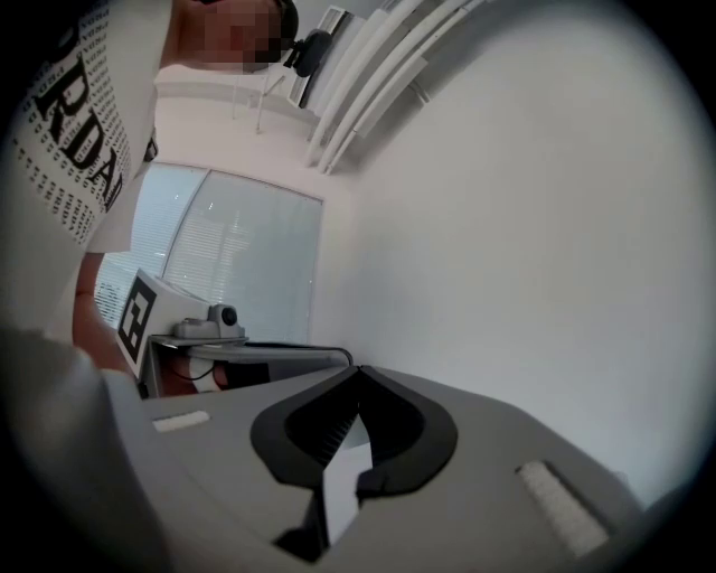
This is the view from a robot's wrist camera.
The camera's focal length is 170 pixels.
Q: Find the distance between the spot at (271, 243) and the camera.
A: 109.2 centimeters
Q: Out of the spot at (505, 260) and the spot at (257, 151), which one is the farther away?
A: The spot at (257, 151)
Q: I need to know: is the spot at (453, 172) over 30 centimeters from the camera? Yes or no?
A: Yes
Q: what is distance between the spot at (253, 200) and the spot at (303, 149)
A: 83.5 centimeters
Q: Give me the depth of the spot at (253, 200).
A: 106.8 centimeters
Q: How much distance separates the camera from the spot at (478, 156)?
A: 47.9 centimeters
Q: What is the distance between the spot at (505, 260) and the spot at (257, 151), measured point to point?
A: 190.2 centimeters
